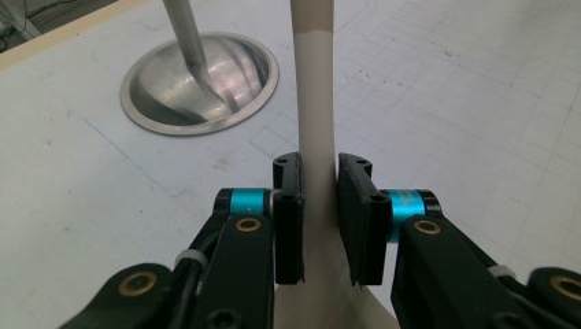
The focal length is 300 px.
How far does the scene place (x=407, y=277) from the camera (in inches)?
2.66

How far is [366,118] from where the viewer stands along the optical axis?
0.829 ft

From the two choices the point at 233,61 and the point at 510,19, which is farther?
the point at 510,19

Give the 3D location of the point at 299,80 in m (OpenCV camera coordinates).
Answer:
(0.003, -0.028, 0.099)

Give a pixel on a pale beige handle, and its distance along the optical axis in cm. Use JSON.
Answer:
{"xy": [313, 102], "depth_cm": 9.6}

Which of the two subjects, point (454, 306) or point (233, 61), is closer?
point (454, 306)

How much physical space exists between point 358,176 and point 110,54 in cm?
33.4

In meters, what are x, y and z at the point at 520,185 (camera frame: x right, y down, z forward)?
(0.165, 0.015, 0.212)

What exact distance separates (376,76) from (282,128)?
0.109 metres

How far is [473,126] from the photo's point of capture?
0.244m

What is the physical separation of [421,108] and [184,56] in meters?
0.214

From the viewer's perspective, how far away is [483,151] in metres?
0.230

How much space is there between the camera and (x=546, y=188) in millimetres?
210

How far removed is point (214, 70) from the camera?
0.282m

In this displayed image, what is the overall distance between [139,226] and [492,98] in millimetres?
307

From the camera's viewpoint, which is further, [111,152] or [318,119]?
[111,152]

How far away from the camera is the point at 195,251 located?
0.216 ft

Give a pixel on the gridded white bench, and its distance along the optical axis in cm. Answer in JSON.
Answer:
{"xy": [466, 117], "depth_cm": 25.0}

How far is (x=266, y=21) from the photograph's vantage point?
0.344 metres

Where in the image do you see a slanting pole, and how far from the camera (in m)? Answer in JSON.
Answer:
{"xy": [184, 30], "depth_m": 0.241}
